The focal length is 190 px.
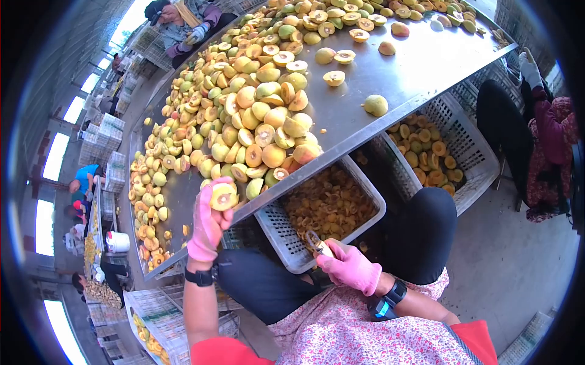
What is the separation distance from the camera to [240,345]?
0.241 meters

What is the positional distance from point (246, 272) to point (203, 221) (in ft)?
0.696

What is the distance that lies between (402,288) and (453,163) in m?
0.650

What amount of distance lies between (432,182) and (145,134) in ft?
5.435

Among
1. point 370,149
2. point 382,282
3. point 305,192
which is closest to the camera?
point 382,282

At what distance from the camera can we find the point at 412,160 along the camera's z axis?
2.146 feet

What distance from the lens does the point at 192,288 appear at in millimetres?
294

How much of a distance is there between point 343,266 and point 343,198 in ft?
1.362

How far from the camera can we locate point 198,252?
11.93 inches

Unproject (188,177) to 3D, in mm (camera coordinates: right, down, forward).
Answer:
(-417, -39, 615)

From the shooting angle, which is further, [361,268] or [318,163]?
[318,163]

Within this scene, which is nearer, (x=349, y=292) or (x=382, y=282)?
(x=382, y=282)

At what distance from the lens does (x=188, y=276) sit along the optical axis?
298mm

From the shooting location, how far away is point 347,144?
14.98 inches

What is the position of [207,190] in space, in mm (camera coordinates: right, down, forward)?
(-165, 4, 311)

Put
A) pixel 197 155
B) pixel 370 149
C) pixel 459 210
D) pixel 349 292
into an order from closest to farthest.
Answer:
pixel 349 292 → pixel 459 210 → pixel 197 155 → pixel 370 149

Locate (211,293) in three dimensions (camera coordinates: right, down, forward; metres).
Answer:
(-0.183, 0.221, 0.315)

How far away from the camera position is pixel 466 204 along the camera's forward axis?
400 mm

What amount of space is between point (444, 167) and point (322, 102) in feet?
2.020

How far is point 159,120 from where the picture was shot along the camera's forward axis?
82.5cm

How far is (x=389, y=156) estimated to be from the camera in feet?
2.148

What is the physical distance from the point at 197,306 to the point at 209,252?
0.125m

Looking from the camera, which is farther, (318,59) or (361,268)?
(318,59)
